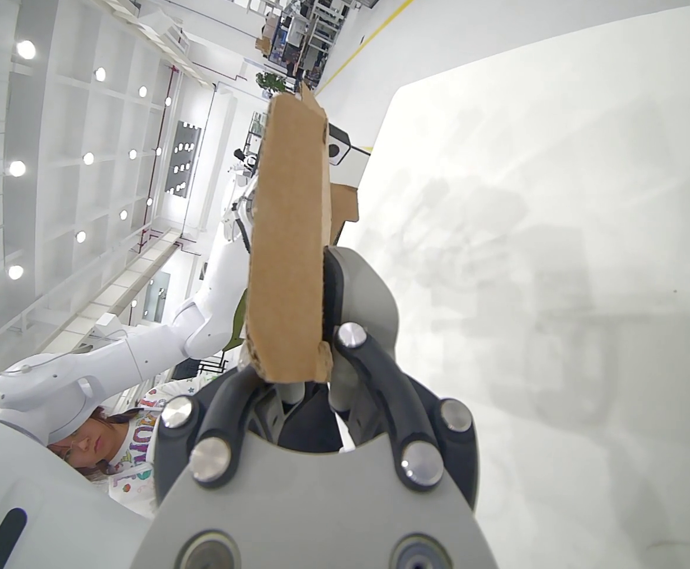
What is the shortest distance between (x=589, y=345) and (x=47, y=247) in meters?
6.473

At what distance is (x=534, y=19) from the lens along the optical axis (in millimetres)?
892

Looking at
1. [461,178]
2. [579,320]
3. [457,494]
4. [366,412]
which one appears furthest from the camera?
[461,178]

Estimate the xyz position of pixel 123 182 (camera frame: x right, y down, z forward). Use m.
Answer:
(-4.776, -2.183, 5.403)

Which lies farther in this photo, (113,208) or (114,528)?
(113,208)

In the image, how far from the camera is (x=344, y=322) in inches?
3.60

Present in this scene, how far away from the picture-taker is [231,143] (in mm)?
5959

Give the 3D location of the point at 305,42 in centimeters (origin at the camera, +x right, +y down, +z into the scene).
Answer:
(-57.8, -351.4, 365.1)

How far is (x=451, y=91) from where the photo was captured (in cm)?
39.2

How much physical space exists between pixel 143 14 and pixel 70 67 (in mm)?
1548

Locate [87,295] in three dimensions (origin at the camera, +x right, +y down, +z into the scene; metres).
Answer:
(-5.188, 0.250, 5.130)

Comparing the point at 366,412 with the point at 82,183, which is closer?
the point at 366,412

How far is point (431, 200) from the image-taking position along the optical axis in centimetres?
39.2

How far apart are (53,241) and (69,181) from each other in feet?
3.445

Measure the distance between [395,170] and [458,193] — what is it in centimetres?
18.6

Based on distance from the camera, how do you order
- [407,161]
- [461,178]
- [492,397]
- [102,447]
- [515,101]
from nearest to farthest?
[492,397] → [515,101] → [461,178] → [407,161] → [102,447]

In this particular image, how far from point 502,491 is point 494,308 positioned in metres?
0.151

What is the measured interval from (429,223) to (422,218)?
0.019 meters

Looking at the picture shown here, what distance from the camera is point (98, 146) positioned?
4410mm

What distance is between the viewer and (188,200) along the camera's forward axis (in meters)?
6.299

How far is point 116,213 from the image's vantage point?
18.131ft

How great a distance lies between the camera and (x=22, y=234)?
11.643ft
